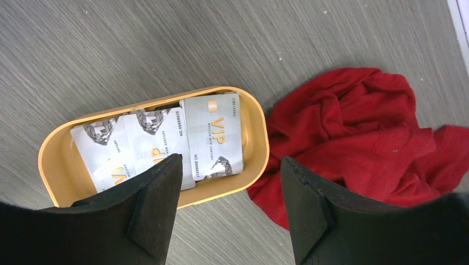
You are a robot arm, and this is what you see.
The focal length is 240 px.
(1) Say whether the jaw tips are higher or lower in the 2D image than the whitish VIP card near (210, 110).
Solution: lower
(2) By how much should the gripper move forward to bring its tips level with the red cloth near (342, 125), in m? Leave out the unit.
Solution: 0.073
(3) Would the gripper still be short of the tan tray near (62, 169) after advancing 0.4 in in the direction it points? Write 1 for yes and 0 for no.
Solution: 1
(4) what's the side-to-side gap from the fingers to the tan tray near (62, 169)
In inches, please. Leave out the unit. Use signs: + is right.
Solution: -5.9
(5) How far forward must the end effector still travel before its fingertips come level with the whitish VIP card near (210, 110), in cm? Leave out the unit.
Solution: 8.6
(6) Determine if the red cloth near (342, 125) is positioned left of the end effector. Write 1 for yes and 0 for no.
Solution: 0
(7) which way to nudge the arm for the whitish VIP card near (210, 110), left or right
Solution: left
